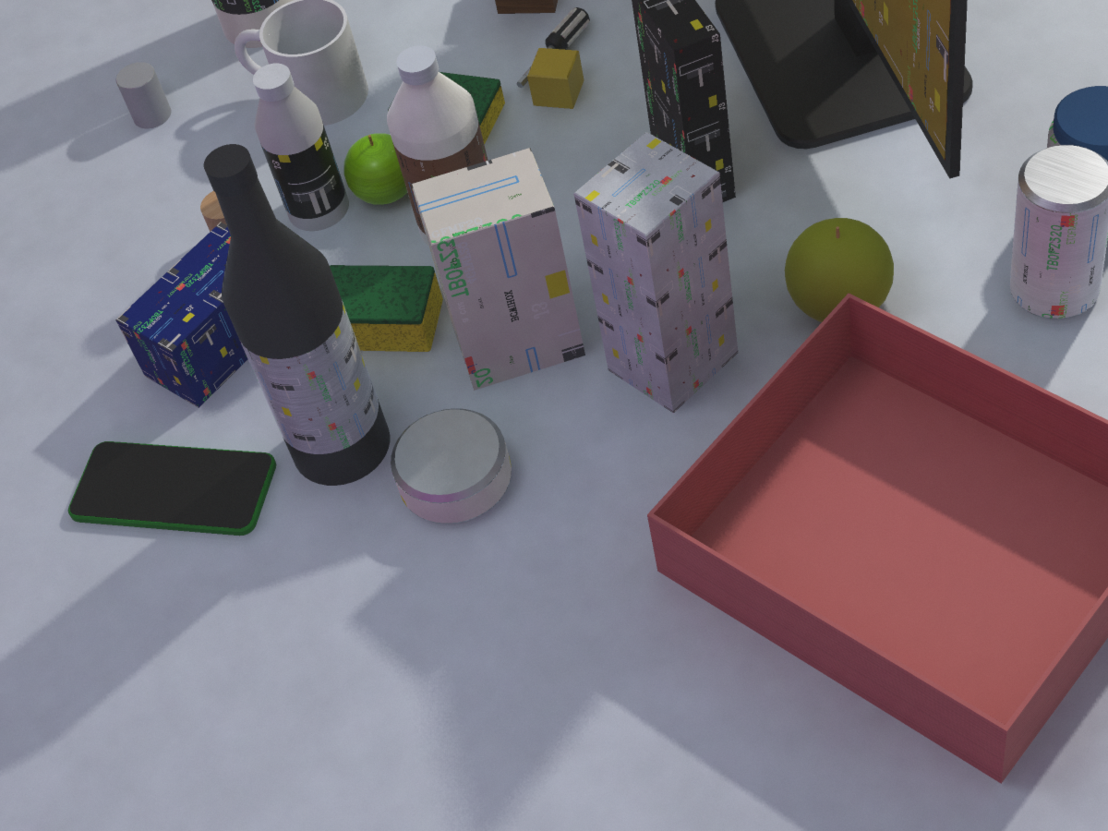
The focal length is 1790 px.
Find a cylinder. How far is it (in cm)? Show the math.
Pixel: (143, 95)
Edge pixels: (130, 65), (157, 125)
Size in pixels = sqrt((157 - 130)^2 + (125 - 65)^2) = 66 px
Physical size ≈ 5.8 cm
Depth = focal length * physical size / size in pixels = 1790 * 5.8 / 66 = 157.3 cm
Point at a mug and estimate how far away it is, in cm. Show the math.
Pixel: (317, 69)
Edge pixels: (275, 10), (346, 118)
Size in pixels = sqrt((346 - 275)^2 + (118 - 10)^2) = 129 px
Physical size ≈ 11.1 cm
Depth = focal length * physical size / size in pixels = 1790 * 11.1 / 129 = 154.0 cm
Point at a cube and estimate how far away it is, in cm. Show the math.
Pixel: (556, 78)
Edge pixels: (553, 106), (557, 49)
Size in pixels = sqrt((557 - 553)^2 + (106 - 49)^2) = 57 px
Physical size ≈ 4.9 cm
Depth = focal length * physical size / size in pixels = 1790 * 4.9 / 57 = 153.9 cm
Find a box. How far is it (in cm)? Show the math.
Pixel: (659, 270)
Edge pixels: (592, 285), (727, 259)
Size in pixels = sqrt((727 - 592)^2 + (285 - 259)^2) = 137 px
Physical size ≈ 9.8 cm
Depth = focal length * physical size / size in pixels = 1790 * 9.8 / 137 = 128.0 cm
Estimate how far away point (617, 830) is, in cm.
113.4
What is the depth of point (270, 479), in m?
1.34
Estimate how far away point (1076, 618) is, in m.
1.18
